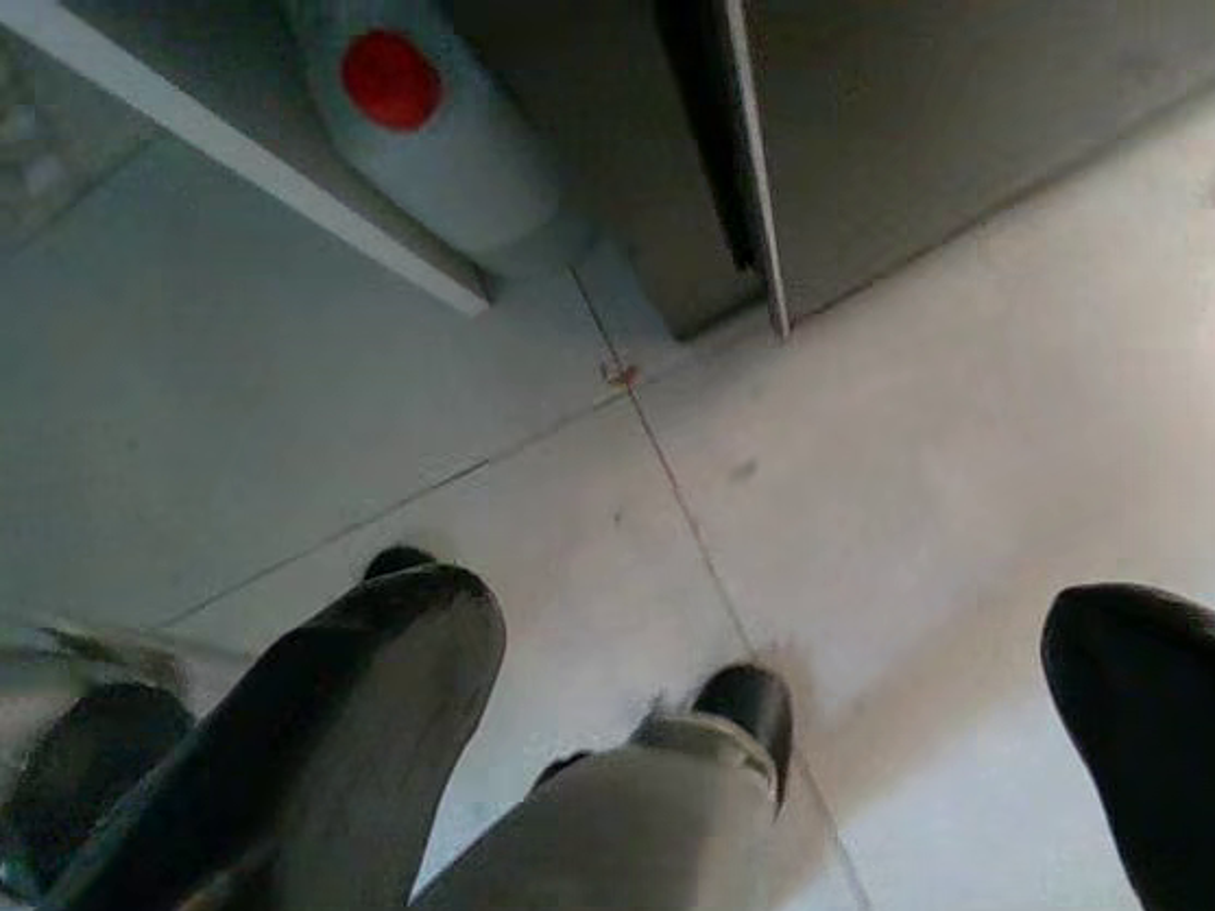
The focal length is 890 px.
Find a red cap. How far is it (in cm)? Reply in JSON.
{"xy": [389, 81], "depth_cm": 46.2}
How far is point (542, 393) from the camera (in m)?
0.642
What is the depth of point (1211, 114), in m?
0.584
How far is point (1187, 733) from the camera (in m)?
0.079
